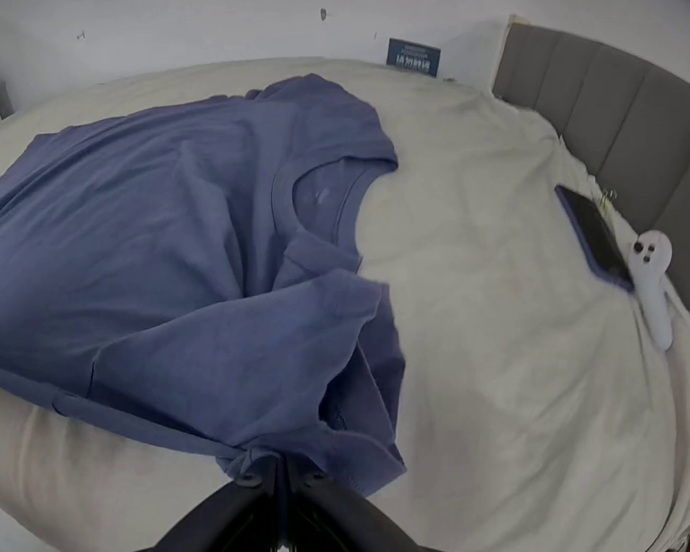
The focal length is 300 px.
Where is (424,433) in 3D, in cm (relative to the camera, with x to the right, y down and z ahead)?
(4.6, 8.1, 14.4)

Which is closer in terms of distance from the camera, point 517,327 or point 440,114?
point 517,327

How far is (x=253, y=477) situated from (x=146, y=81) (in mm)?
988

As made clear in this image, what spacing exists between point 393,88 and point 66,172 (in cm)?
60.4

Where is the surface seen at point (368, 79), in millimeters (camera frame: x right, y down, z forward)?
(72, -456, 621)

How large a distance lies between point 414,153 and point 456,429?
0.980ft

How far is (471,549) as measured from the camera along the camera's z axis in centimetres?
10.4

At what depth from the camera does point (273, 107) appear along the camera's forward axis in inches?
14.69

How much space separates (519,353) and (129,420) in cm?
24.5

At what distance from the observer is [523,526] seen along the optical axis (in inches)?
4.35

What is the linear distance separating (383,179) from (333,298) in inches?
7.19

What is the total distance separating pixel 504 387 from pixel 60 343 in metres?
0.299

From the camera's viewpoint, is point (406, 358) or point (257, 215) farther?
point (257, 215)

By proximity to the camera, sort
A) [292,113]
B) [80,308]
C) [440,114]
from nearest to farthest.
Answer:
[80,308] < [292,113] < [440,114]

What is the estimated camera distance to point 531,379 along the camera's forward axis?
0.171m

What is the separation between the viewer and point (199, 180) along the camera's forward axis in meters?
0.251

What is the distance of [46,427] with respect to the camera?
0.103m

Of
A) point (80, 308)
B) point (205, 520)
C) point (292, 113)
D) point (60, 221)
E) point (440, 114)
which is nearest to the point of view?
point (205, 520)

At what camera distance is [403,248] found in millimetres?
232

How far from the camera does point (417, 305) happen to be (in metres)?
0.199

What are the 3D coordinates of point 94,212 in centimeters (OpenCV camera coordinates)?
(-23.7, -7.4, 22.4)

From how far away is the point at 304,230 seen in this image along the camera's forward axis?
21.9 cm

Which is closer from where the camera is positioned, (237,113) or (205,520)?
(205,520)
